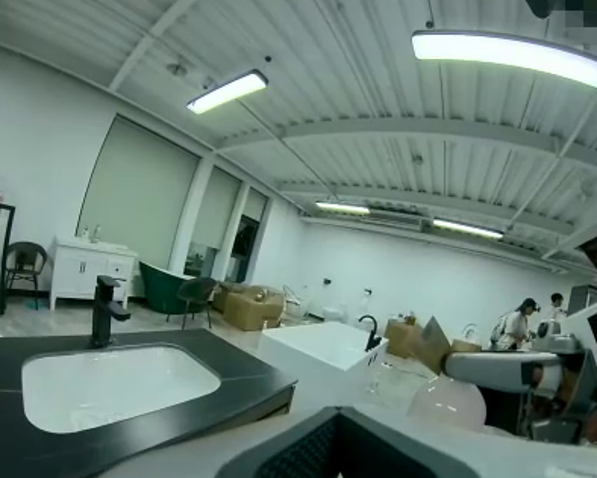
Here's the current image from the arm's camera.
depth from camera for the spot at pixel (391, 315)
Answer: It's 14.1ft away.
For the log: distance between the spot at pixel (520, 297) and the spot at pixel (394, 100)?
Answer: The distance is about 14.0ft.
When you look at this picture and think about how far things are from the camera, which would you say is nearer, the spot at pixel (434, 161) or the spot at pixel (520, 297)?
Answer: It's the spot at pixel (434, 161).
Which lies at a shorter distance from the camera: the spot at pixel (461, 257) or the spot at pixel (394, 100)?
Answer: Pretty sure it's the spot at pixel (394, 100).
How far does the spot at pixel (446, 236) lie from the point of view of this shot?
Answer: I'd estimate 13.8ft.
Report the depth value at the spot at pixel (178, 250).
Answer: The depth is 12.2ft.
